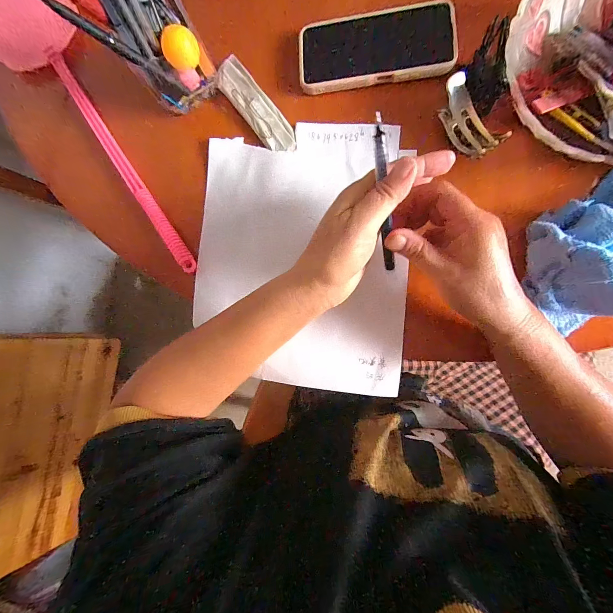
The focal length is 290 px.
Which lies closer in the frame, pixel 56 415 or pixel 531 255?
pixel 531 255

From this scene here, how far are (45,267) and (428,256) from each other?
3.991 feet

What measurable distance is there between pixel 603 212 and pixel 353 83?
28.9 cm

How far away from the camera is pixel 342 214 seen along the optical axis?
8.09 inches

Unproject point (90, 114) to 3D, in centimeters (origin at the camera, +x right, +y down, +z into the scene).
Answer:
(-28.0, -24.9, 37.6)

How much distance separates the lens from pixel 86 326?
110.1cm

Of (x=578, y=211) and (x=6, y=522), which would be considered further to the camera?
(x=6, y=522)

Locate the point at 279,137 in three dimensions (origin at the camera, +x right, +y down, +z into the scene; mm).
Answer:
(-32, -202, 346)

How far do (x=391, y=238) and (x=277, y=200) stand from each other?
0.162 m

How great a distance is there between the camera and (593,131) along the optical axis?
283 millimetres

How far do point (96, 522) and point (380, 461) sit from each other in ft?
0.727

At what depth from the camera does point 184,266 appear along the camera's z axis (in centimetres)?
34.4

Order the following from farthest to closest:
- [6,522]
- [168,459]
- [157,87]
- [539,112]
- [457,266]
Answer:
[6,522]
[157,87]
[539,112]
[168,459]
[457,266]

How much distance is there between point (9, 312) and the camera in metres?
0.922

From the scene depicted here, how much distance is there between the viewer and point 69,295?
3.408 feet

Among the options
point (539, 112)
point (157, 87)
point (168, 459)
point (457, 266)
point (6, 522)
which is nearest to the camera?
point (457, 266)

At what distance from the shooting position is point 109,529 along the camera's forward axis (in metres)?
0.217

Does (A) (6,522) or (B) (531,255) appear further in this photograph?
(A) (6,522)

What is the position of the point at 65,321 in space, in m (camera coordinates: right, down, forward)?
(-0.866, 0.054, 1.042)

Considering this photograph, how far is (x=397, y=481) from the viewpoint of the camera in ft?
0.794

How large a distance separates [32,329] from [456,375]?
126.5 cm

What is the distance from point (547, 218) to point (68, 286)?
1.316 metres

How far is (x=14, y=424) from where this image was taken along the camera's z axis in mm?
863
